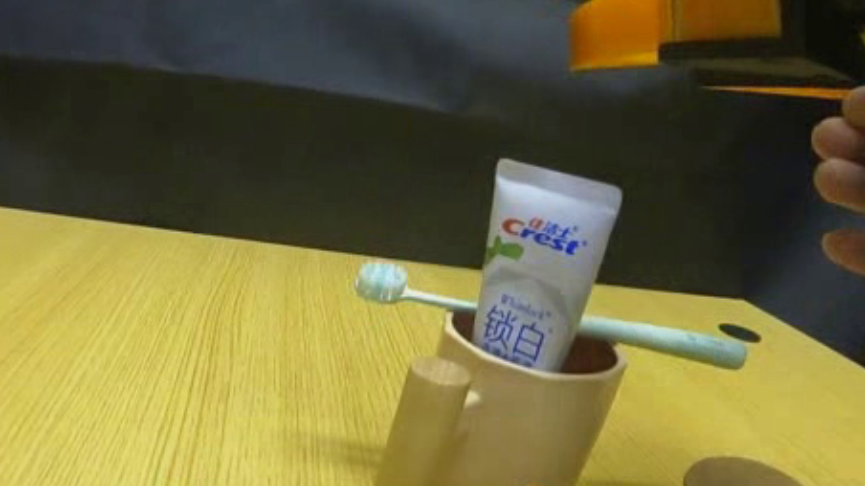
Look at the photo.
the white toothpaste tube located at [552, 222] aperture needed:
3.6 centimeters.
